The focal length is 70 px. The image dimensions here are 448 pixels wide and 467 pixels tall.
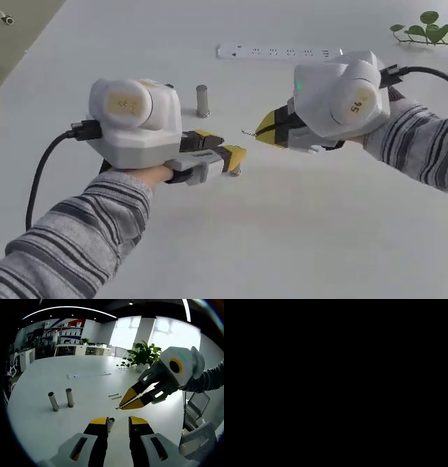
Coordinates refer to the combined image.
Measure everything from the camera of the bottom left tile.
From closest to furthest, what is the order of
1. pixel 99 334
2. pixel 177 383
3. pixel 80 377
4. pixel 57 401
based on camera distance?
pixel 177 383
pixel 57 401
pixel 80 377
pixel 99 334

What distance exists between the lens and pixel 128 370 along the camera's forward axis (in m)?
0.726

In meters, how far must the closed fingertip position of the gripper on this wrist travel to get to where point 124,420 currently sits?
0.128

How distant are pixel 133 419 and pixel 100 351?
350.3 cm

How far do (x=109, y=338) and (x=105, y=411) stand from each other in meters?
4.717

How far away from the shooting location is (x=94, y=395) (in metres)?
0.291

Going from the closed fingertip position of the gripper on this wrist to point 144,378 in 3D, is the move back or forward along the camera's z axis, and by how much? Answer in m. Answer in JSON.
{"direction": "forward", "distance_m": 0.035}

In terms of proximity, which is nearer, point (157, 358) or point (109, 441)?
point (109, 441)

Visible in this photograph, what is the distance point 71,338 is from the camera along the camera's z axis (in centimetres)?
343.1

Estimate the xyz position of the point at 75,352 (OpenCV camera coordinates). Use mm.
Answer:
(-1521, -1199, 2258)

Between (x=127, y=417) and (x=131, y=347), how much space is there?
10.605ft

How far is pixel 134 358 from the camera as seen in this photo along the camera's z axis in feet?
2.384

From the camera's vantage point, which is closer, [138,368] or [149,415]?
[149,415]

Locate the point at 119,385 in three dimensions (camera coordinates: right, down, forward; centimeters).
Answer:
(1.3, 0.3, 42.2)

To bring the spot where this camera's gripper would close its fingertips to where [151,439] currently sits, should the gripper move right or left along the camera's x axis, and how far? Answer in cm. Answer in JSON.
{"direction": "right", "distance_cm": 2.9}

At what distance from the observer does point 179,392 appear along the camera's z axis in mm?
663

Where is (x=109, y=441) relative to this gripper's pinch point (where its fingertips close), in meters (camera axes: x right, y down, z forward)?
(-0.024, 0.089, 0.037)

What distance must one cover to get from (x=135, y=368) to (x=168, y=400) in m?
0.595

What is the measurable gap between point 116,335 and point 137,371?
3.683 metres

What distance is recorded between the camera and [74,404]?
0.220 metres

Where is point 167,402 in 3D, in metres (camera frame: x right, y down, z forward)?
(0.327, 0.119, 0.388)

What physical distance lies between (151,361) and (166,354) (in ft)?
2.093

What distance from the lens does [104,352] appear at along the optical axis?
300.7 cm

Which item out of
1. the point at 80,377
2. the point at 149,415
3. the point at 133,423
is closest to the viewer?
the point at 133,423

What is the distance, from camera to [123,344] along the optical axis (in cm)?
319.3

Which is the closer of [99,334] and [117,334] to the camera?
[117,334]

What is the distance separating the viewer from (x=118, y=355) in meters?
1.609
